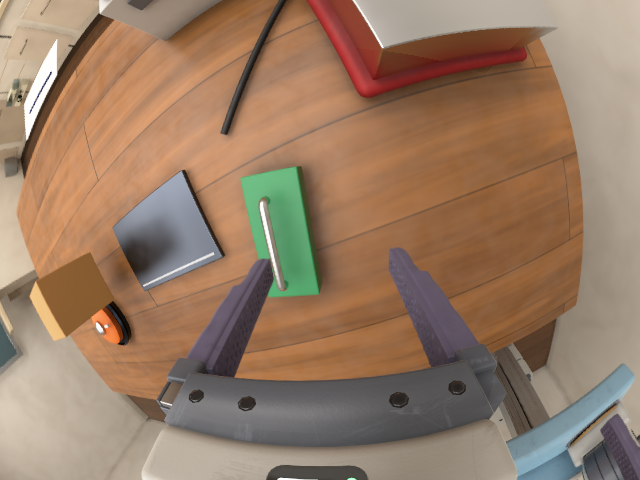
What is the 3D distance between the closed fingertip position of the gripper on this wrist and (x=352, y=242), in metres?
0.148

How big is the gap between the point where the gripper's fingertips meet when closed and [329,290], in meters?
0.179

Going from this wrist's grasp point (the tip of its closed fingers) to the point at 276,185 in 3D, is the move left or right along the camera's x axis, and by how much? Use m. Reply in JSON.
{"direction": "left", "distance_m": 0.056}

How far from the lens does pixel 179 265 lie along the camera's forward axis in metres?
0.347

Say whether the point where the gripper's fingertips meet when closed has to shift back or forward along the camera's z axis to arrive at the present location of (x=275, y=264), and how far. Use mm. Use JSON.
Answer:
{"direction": "forward", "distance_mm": 92}

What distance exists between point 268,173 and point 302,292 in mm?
153

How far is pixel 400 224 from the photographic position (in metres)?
0.296

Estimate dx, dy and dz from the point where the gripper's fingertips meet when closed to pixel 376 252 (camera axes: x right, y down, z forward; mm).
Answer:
(66, -1, 144)

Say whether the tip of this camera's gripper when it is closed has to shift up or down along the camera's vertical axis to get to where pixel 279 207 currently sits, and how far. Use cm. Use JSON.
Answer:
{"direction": "up", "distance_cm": 5.4}

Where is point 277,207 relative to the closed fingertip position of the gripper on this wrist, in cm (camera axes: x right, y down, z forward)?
(-5.5, -5.4, 10.9)

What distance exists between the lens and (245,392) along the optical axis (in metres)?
0.053

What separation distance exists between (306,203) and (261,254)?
0.084 metres

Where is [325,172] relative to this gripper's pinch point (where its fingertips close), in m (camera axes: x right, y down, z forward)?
(0.000, -0.098, 0.119)

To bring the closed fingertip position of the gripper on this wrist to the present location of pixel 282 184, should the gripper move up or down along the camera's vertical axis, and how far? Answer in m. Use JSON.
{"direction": "up", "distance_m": 0.079}

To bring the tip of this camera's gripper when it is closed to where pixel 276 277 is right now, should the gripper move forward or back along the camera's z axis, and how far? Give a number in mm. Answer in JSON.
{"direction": "forward", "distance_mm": 97}

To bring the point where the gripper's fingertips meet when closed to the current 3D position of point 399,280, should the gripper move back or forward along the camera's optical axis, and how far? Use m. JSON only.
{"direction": "back", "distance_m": 0.031}

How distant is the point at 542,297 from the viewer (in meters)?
0.300

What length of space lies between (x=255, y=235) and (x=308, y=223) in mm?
66

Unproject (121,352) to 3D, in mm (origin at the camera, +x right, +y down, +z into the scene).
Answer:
(-587, 333, 504)

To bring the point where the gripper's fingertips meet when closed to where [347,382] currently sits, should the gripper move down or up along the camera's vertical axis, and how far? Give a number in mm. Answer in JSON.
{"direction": "down", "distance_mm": 19}
